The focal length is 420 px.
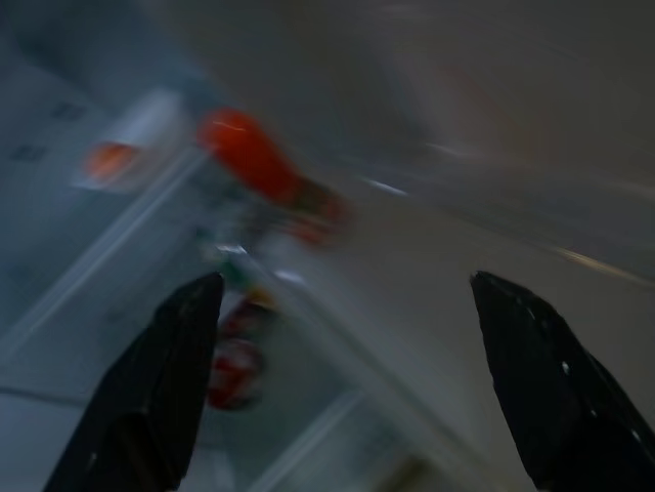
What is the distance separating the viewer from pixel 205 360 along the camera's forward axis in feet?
0.303

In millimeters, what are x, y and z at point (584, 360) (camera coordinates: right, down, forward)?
(46, 20, 74)

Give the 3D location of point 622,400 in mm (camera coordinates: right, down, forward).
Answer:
(48, 25, 68)

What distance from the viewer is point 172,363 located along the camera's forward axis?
0.244 feet

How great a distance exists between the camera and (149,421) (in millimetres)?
67

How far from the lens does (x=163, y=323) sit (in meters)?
0.082

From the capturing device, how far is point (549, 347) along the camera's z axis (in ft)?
0.250

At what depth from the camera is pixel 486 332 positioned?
4.07 inches

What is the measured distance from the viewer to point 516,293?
9.1cm

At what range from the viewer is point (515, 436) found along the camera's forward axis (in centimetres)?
8.7

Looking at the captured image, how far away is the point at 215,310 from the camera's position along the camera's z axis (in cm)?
10.3

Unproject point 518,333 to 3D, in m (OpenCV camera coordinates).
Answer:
(0.039, 0.018, 0.087)
